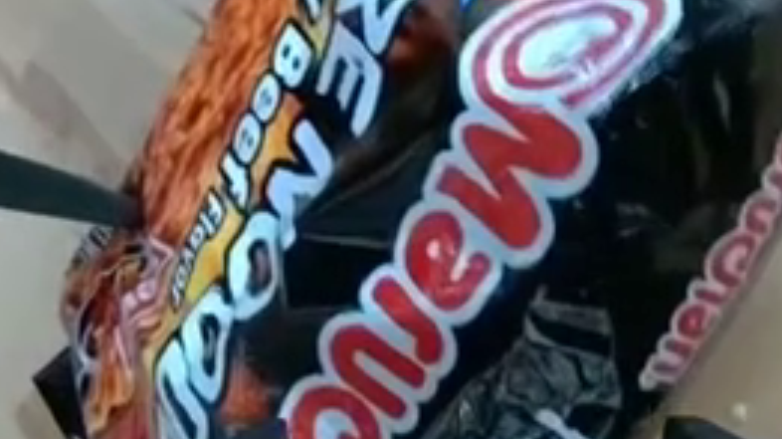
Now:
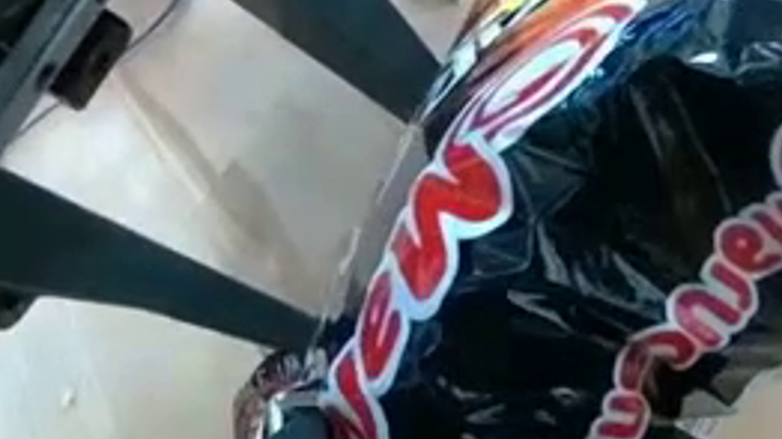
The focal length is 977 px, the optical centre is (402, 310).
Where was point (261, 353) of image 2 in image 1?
[78, 234]
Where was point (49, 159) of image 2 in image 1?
out of view
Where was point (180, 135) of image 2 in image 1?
out of view
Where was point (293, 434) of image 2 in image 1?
on the gripper
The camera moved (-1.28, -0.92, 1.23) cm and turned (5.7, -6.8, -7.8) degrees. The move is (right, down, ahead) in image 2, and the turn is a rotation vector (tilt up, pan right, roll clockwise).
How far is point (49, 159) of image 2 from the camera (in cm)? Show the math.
In image 1: out of view, so can't triangulate
Depth by eye ≈ 31.6 cm
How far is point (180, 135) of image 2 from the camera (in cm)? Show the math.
In image 1: out of view, so can't triangulate
Depth by eye ≈ 26.9 cm
